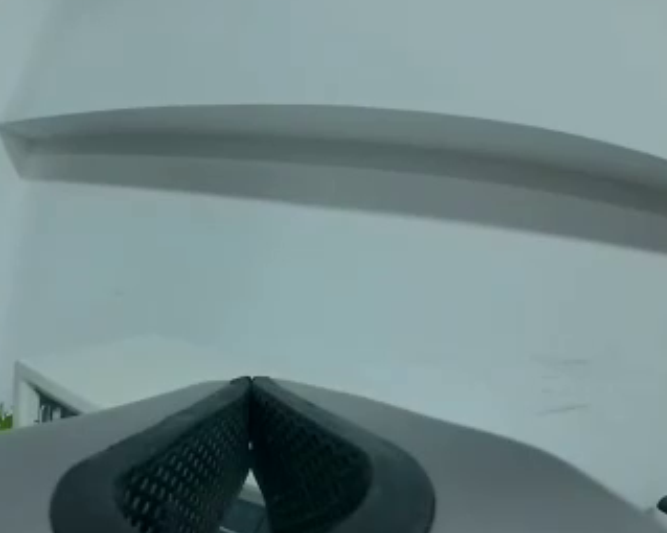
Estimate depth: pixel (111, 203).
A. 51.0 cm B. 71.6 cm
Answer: B. 71.6 cm
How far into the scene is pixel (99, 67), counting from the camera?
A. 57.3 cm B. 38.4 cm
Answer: A. 57.3 cm
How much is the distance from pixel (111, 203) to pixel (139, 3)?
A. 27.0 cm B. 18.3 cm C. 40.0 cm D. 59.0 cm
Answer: D. 59.0 cm
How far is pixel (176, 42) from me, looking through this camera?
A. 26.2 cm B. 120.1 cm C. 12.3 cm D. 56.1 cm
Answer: D. 56.1 cm
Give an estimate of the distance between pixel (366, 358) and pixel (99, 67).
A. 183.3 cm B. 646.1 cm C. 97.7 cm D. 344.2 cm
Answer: C. 97.7 cm
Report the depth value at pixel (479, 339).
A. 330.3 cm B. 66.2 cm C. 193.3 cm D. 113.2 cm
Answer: B. 66.2 cm
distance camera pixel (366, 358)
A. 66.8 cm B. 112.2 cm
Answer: A. 66.8 cm
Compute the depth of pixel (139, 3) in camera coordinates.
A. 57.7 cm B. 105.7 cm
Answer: A. 57.7 cm
